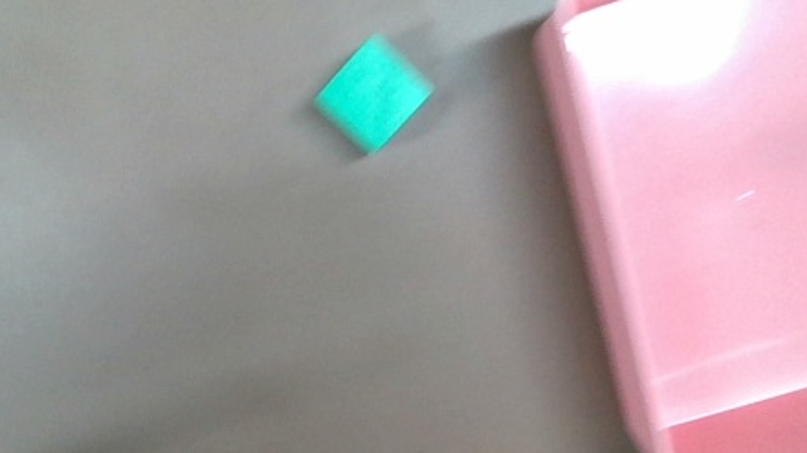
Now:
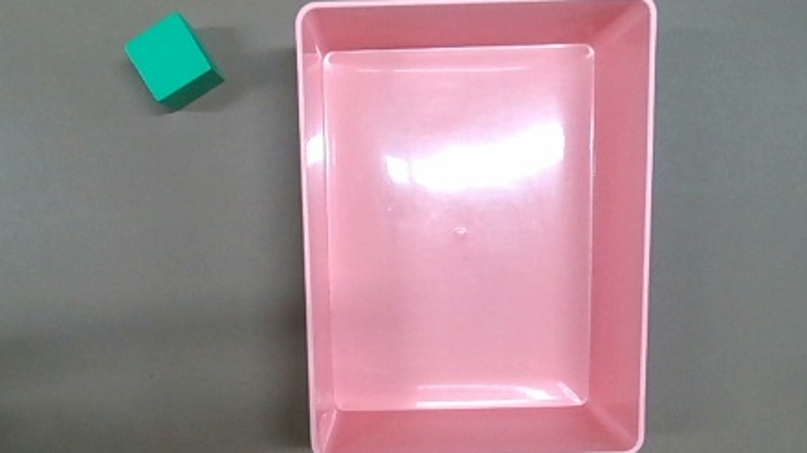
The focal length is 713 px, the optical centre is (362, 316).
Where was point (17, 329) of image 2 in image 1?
[255, 443]
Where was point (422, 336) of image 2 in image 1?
[722, 326]
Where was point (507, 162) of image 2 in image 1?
[790, 95]
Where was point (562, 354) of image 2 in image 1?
out of view
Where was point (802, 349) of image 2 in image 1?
out of view
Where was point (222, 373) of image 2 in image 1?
[499, 428]
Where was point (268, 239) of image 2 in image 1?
[520, 266]
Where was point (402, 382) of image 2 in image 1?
[707, 382]
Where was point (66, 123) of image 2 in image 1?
[251, 200]
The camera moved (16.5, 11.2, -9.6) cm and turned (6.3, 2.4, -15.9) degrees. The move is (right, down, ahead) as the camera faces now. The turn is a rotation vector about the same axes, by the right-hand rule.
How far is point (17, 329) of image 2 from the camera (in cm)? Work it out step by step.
In image 1: (255, 443)
Lens distortion: small
Without the rotation = (255, 443) rotated by (-6.3, -2.4, 15.9) degrees = (179, 486)
Parallax in x = 179 - 17 = 162 px
Pixels from centre = 179 - 362 = -183 px
Depth = (focal length × move right - pixels from centre × move ahead) / parallax = (713 × 16.5 - (-183) × (-9.6)) / 162 = (11764.5 - 1756.8) / 162 = 10007.7 / 162 = 61.8 cm
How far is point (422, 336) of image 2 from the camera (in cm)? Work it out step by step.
In image 1: (722, 326)
Lens distortion: small
Without the rotation = (722, 326) rotated by (-6.3, -2.4, 15.9) degrees = (664, 497)
Parallax in x = 664 - 422 = 242 px
Pixels from centre = 664 - 362 = 302 px
Depth = (focal length × move right - pixels from centre × move ahead) / parallax = (713 × 16.5 - 302 × (-9.6)) / 242 = (11764.5 - (-2899.2)) / 242 = 14663.7 / 242 = 60.6 cm
